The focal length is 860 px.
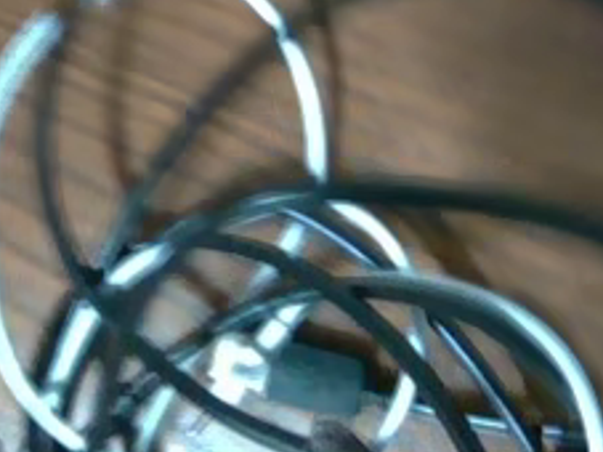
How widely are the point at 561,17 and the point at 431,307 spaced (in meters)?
0.07

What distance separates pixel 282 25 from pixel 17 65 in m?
0.07

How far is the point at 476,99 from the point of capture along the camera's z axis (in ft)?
0.65

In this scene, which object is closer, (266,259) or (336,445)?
(336,445)

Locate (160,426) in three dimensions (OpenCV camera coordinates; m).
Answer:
(-0.034, 0.049, 0.207)

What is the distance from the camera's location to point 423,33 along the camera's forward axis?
0.657 ft

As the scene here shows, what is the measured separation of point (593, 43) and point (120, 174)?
109 millimetres

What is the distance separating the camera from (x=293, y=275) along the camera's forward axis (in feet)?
0.64

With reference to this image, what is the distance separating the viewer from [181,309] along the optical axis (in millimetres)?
207

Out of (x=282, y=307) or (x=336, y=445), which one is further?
(x=282, y=307)

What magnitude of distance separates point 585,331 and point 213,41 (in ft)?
0.34

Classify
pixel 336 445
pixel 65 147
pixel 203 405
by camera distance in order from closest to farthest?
pixel 336 445 → pixel 203 405 → pixel 65 147

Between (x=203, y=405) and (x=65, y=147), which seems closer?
(x=203, y=405)

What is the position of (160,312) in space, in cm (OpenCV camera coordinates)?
(-3.5, 2.1, 20.8)

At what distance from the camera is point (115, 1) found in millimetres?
213

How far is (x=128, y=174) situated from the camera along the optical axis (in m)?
0.21

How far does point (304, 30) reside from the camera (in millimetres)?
204

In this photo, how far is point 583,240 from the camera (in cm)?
19.4

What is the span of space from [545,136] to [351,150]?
0.04 m

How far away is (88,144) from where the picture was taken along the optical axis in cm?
21.3

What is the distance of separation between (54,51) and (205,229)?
6.3 cm

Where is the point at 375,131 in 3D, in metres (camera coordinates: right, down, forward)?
(0.016, -0.021, 0.201)

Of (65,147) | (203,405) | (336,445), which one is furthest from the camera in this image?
(65,147)
